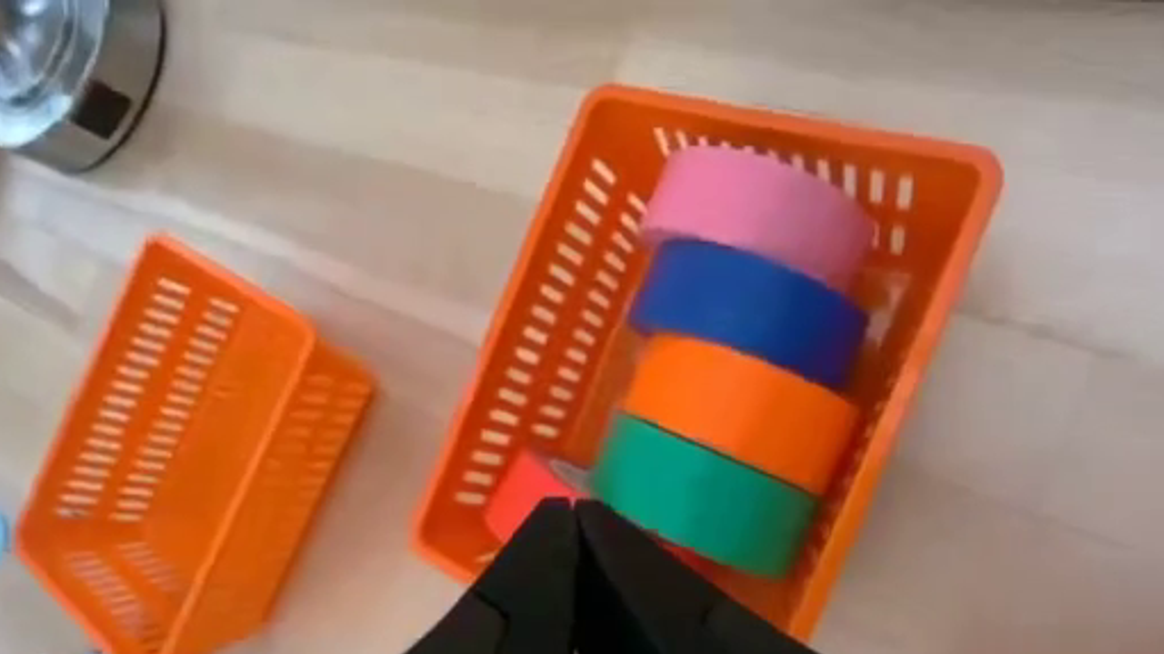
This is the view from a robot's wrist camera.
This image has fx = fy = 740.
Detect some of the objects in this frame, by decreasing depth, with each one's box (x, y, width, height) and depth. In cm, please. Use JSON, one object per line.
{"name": "orange plastic basket", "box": [415, 87, 587, 551], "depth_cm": 24.6}
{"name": "orange tape roll", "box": [483, 449, 105, 96], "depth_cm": 20.7}
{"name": "pink tape roll", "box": [642, 146, 233, 146], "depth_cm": 18.7}
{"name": "blue tape roll", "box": [629, 239, 239, 153], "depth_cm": 18.6}
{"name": "green tape roll", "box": [590, 415, 228, 162], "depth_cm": 18.3}
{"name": "orange tape roll", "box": [622, 335, 234, 159], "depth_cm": 18.2}

